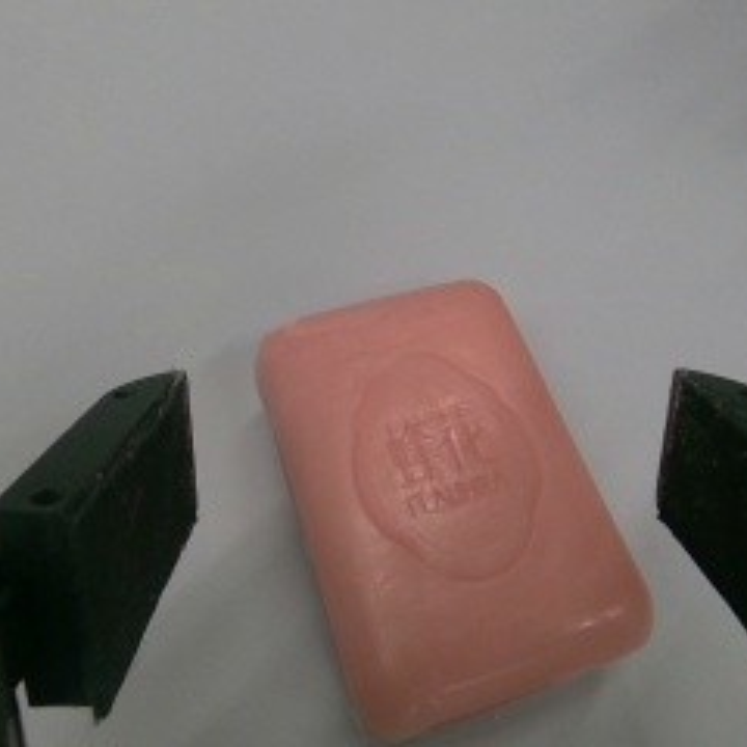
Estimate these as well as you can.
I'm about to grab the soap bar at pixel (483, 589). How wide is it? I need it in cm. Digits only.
5.0
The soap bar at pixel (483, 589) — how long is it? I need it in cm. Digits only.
7.4
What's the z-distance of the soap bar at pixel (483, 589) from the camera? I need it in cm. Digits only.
10.8
